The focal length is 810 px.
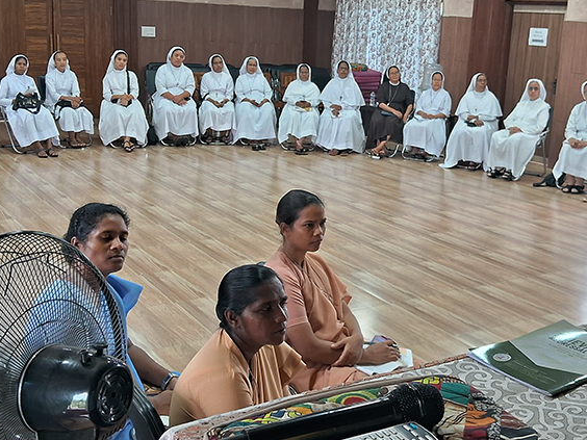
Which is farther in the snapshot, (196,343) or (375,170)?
(375,170)

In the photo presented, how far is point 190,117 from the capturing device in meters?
10.3

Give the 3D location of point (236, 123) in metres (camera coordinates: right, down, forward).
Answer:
(-0.73, -1.25, 10.51)

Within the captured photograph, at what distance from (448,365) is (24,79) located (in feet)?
27.9

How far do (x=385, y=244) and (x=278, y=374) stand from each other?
376 centimetres

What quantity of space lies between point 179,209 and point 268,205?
2.49 ft

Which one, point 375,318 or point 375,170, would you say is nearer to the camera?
point 375,318

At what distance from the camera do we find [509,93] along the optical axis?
400 inches

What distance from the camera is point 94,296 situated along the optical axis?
1351 mm

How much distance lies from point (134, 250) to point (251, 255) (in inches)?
31.1

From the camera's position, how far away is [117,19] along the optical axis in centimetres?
1149

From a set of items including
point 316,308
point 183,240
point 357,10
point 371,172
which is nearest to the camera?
point 316,308

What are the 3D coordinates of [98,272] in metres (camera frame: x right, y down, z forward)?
(-0.32, 0.09, 1.37)

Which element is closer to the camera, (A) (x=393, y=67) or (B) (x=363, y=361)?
(B) (x=363, y=361)

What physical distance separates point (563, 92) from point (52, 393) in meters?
8.87

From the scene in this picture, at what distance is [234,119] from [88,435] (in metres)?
9.50

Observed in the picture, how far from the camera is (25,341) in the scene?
1.20 meters

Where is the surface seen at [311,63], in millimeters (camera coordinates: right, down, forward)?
(296, -2490, 12949)

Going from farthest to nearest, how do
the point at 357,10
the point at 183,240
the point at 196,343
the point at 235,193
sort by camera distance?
the point at 357,10, the point at 235,193, the point at 183,240, the point at 196,343

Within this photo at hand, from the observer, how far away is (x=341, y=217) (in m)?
6.65

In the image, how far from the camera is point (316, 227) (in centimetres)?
279

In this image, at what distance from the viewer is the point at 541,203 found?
25.0 ft

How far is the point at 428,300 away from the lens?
468cm
